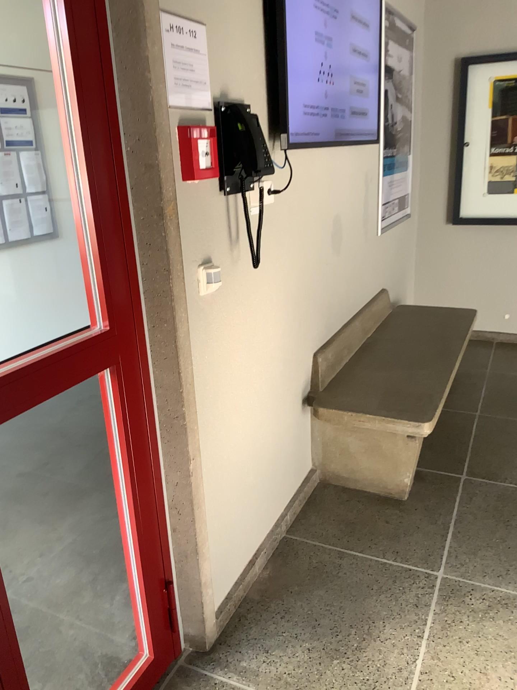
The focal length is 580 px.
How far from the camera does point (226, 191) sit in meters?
1.68

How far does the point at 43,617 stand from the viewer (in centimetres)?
198

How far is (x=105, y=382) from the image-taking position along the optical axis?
4.59 ft

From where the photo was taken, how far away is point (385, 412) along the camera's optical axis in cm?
234

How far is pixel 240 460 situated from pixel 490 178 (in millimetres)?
3123

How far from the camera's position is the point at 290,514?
244cm

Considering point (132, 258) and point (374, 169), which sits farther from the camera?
point (374, 169)

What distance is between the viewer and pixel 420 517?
2.41m

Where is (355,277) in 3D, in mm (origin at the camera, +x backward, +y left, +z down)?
(-3139, -523, -356)

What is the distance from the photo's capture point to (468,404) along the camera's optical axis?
3.37 meters

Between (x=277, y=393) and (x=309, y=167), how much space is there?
3.09ft

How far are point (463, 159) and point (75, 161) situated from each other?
11.5ft

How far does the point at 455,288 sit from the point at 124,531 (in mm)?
3556

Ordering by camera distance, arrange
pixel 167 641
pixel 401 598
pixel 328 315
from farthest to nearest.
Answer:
pixel 328 315
pixel 401 598
pixel 167 641

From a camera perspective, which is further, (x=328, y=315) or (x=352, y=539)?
(x=328, y=315)

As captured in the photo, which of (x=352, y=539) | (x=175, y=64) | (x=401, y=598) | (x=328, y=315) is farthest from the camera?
(x=328, y=315)

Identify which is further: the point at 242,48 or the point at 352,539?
the point at 352,539

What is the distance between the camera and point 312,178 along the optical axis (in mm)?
2412

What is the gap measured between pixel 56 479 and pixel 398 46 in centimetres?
323

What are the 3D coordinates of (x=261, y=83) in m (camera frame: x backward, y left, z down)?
(-1.88, -0.01, -0.84)

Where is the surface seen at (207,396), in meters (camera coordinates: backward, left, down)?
(-1.75, 0.16, 0.16)

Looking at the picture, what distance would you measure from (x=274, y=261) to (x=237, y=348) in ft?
1.32

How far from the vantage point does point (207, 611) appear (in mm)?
1795
